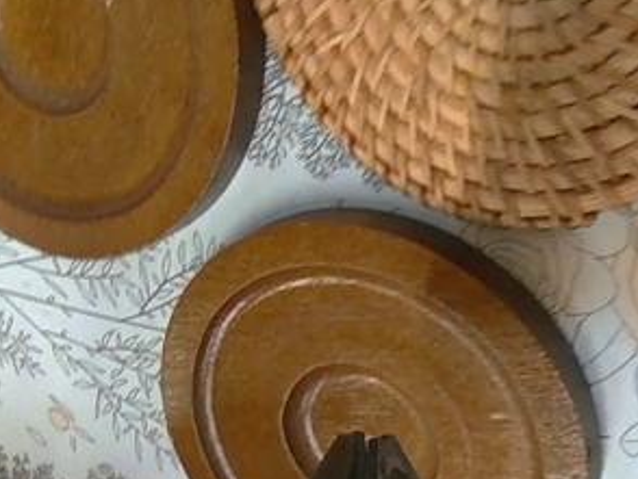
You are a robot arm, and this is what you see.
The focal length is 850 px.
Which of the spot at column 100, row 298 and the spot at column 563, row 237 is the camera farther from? the spot at column 100, row 298
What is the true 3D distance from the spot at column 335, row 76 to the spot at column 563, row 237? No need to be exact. about 6 cm
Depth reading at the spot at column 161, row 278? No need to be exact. about 22 cm
